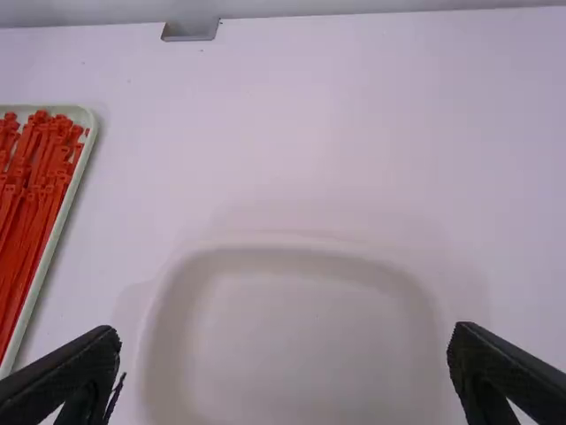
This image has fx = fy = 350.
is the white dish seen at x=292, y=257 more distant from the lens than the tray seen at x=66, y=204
nope

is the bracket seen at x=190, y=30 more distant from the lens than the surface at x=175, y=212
yep

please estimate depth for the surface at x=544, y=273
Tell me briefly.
The surface at x=544, y=273 sits 24 centimetres from the camera.

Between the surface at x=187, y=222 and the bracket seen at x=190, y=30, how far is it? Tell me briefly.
The straight-line distance between the bracket seen at x=190, y=30 and the surface at x=187, y=222 is 24 centimetres.

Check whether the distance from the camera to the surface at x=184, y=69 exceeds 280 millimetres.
yep

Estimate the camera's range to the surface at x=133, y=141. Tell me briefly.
The distance from the camera to the surface at x=133, y=141 is 33 centimetres.

